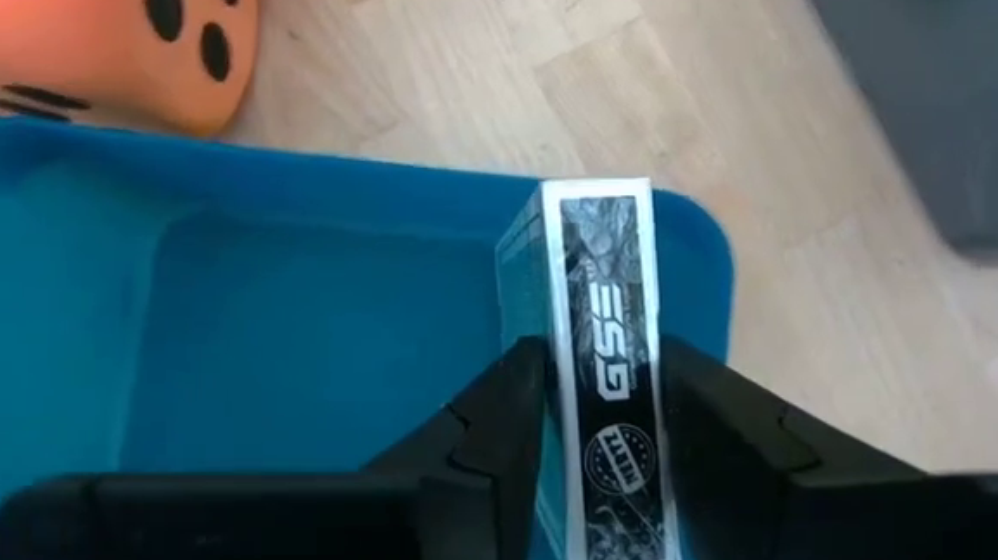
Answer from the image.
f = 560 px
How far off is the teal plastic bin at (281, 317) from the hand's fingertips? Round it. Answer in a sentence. The distance from the fingertips to the teal plastic bin at (281, 317) is 13 cm.
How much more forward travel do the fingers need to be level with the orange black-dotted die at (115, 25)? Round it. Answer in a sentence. Ignoring sideways offset, the orange black-dotted die at (115, 25) is ahead of the fingertips along the approach axis by 4 cm.
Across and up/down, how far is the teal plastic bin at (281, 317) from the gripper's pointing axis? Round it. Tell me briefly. It's 10 cm to the left and 3 cm down.
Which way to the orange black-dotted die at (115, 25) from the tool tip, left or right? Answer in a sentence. To line up with the orange black-dotted die at (115, 25), the gripper must shift left.
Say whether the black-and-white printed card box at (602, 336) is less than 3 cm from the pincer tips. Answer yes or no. Yes
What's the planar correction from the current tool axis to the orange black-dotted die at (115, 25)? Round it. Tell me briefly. Move 11 cm to the left and 6 cm up.
